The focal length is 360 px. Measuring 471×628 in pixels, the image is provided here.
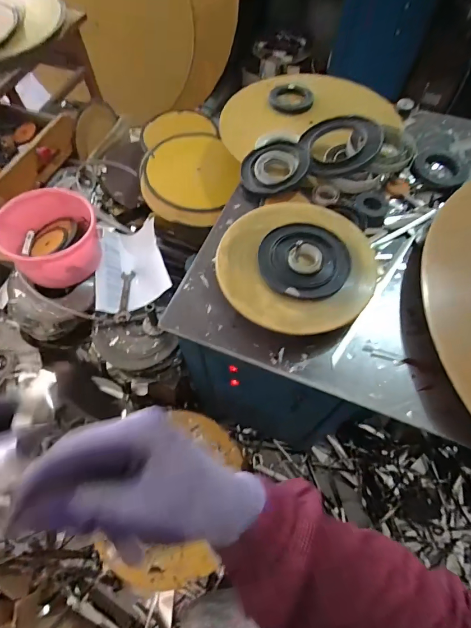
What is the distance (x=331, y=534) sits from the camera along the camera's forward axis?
258mm

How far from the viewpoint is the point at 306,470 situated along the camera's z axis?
1227mm

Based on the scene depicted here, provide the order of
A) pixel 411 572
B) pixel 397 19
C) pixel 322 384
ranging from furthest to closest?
pixel 397 19 > pixel 322 384 > pixel 411 572

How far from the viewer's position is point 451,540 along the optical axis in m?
1.132

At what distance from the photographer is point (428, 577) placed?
0.255 m

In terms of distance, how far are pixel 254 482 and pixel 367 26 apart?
210.8cm

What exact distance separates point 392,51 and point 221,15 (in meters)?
0.833

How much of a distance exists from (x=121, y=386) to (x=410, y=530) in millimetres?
1021

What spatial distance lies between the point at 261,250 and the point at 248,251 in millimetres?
25

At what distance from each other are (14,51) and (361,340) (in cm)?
130.1

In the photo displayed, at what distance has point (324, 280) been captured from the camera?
643mm

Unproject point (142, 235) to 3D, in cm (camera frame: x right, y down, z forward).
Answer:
(-27.3, -23.0, 105.1)

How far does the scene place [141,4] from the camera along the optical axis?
180.4 centimetres

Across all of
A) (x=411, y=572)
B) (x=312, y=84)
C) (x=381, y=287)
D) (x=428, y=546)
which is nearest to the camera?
(x=411, y=572)

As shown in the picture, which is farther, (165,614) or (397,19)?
(397,19)

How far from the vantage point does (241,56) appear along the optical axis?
1.970 m

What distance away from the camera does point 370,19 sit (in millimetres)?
1639

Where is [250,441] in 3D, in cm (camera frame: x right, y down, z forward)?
(5.4, 44.7, 125.6)

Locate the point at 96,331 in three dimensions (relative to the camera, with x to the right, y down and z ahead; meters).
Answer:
(-0.344, 0.044, 0.880)

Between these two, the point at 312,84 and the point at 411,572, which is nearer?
the point at 411,572

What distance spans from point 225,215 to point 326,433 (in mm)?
853

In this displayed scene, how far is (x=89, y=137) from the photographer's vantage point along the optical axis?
3.835 feet

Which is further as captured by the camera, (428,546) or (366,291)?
(428,546)
